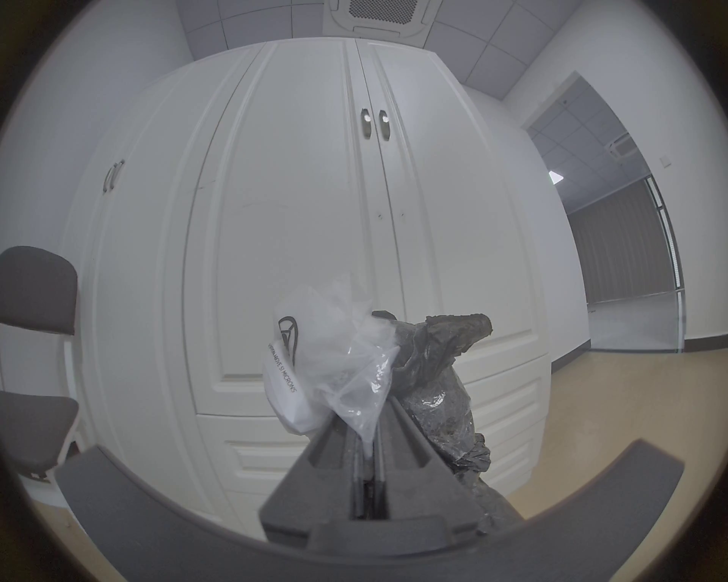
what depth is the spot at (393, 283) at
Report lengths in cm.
Roughly 34.1cm.
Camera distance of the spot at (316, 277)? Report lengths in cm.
Its depth is about 32.0cm.
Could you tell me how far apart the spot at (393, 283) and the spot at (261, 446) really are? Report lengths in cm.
Straight line: 37.4cm.
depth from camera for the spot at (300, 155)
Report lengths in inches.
That's 13.7in.
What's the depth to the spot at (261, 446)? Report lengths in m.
0.263m or so.
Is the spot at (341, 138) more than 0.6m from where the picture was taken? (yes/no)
No
